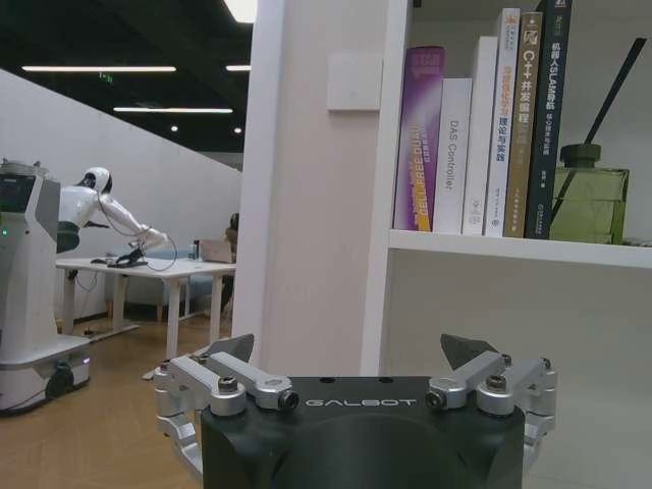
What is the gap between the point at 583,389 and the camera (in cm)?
56.8

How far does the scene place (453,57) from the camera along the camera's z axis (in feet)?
1.96

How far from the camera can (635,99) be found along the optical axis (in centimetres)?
55.0

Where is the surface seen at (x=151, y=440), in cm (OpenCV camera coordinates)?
(-85.8, 95.2, 197.0)

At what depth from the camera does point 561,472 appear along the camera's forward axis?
57.4 cm

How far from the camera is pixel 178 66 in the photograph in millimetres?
5781

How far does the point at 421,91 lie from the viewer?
17.11 inches

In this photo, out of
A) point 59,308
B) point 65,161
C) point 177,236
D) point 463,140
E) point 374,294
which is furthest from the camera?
point 177,236

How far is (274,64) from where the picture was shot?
2.137ft

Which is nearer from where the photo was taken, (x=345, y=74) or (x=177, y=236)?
(x=345, y=74)

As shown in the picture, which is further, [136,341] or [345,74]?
[136,341]

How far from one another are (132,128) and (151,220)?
102.3 cm

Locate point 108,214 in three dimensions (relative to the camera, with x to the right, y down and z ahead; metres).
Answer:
(-1.365, -0.219, 2.521)

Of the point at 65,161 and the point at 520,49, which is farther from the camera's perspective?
the point at 65,161

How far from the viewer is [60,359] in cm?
231.7

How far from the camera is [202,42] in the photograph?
5445mm

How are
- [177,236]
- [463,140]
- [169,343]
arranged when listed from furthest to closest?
1. [177,236]
2. [169,343]
3. [463,140]

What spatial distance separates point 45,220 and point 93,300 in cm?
202.2

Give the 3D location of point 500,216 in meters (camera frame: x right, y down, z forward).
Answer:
(0.184, -0.034, 0.415)

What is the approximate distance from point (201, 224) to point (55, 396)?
346.3 centimetres

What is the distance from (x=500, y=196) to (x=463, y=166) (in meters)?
0.05

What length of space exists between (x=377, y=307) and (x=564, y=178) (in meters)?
0.27

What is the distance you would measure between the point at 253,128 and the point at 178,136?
21.145 feet
